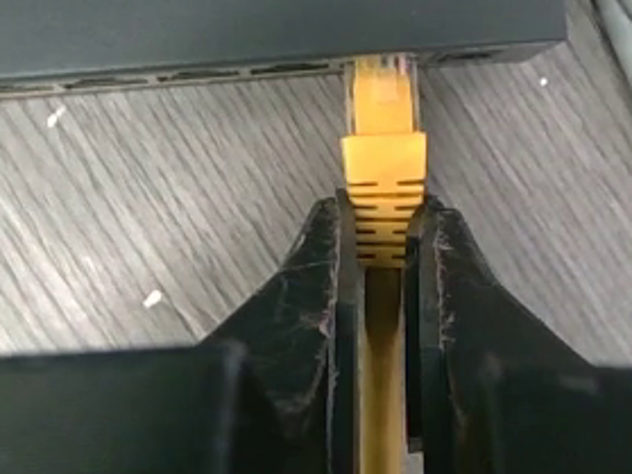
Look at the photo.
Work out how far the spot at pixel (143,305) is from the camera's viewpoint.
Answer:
~6.1 inches
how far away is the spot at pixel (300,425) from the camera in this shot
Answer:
~2.5 inches
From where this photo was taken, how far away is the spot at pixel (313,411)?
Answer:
~2.8 inches
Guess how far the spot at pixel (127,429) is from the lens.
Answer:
~1.5 inches
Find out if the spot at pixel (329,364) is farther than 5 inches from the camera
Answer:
no
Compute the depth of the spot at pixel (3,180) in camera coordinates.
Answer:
~6.0 inches
